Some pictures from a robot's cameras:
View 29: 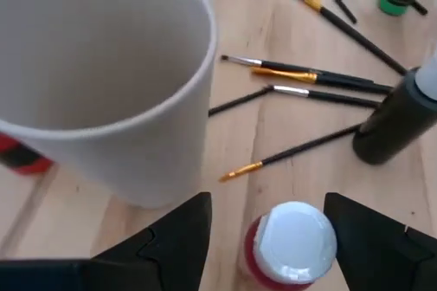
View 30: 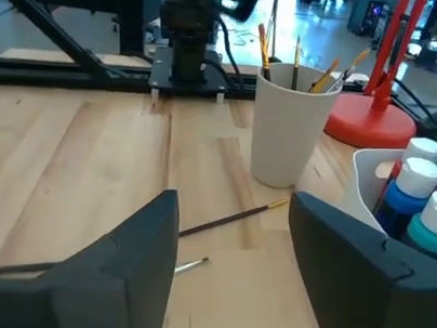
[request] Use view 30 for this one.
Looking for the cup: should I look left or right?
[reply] right
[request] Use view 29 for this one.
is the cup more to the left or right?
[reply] left
